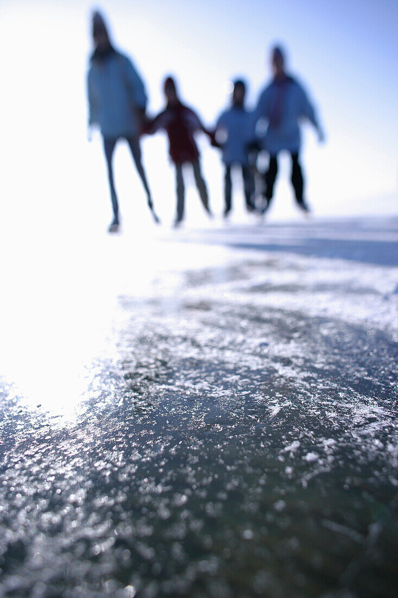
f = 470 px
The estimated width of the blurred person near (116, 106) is 41cm.
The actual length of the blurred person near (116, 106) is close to 154cm.
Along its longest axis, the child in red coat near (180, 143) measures 128cm.
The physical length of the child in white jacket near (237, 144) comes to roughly 126cm.
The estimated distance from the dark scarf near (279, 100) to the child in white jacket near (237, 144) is 72cm.
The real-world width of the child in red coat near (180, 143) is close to 58cm.
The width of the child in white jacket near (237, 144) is 36cm.
